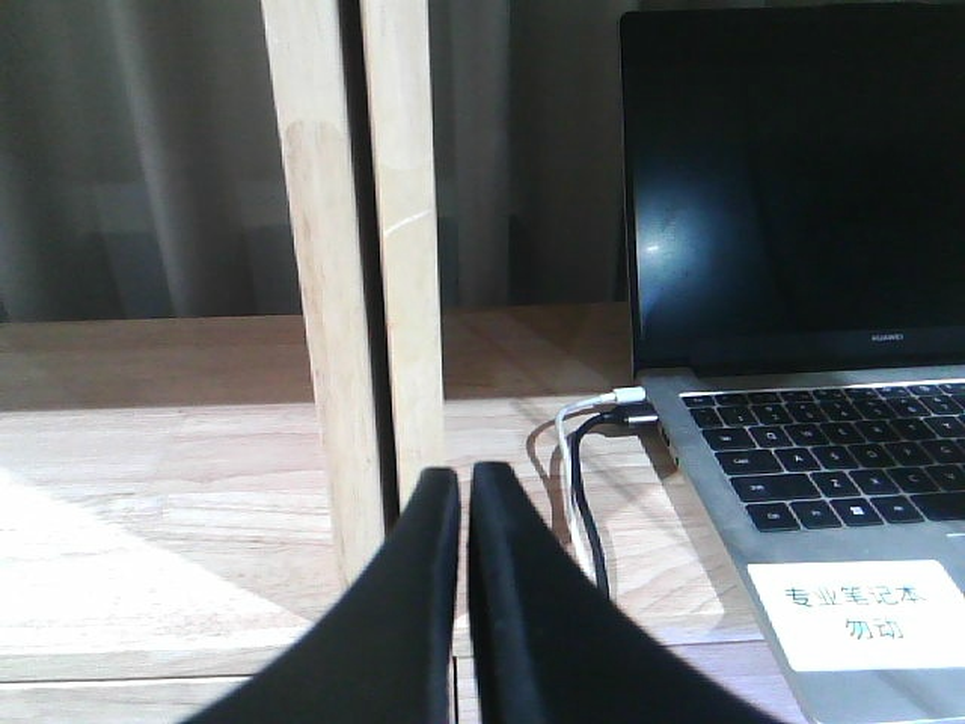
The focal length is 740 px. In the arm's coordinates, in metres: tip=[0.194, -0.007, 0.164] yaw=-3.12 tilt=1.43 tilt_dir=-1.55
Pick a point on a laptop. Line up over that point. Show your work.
Laptop: pixel (795, 134)
Spot straight below the gripper: below the picture
Offset right in the picture ≈ 0.200 m
Offset up in the picture ≈ 0.352 m
Picture right, in the arm's axes = (cos(yaw), sin(yaw)) = (cos(-3.12), sin(-3.12)) = (-1.000, -0.022)
Picture up, in the arm's axes = (-sin(yaw), cos(yaw)) = (0.022, -1.000)
Move = offset right × picture right + offset up × picture up = 0.200 × (-1.000, -0.022) + 0.352 × (0.022, -1.000) = (-0.192, -0.356) m
Target = tip + move = (0.194, -0.007) + (-0.192, -0.356) = (0.002, -0.363) m
Distance to move = √((-0.192)² + (-0.356)²) = 0.404 m
Lined up to begin with (within 0.02 m)? 0.404 ≥ 0.02, so no
